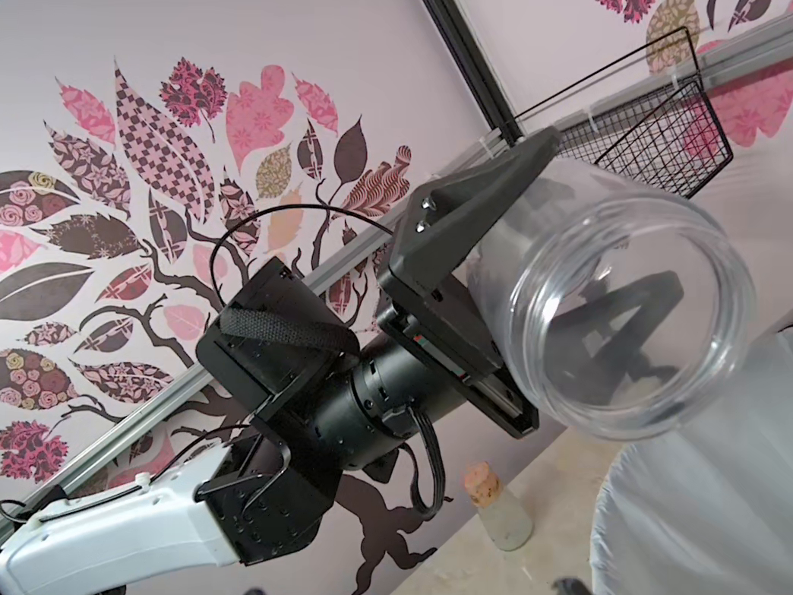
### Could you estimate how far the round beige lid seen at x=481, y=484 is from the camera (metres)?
0.708 m

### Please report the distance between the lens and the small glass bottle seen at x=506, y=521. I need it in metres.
0.722 m

